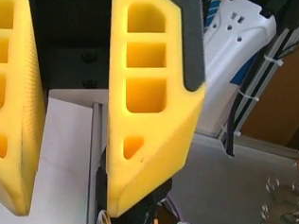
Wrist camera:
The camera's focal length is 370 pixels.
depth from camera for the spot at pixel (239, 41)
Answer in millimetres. Around 438 millimetres
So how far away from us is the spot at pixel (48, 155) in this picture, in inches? Around 23.0 inches
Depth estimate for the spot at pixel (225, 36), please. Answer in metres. Around 0.437 metres
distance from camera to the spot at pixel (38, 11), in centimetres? Around 13.3 centimetres
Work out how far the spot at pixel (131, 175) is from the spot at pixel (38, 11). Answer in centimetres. Around 7.8 centimetres
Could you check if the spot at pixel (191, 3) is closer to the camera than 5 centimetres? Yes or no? No
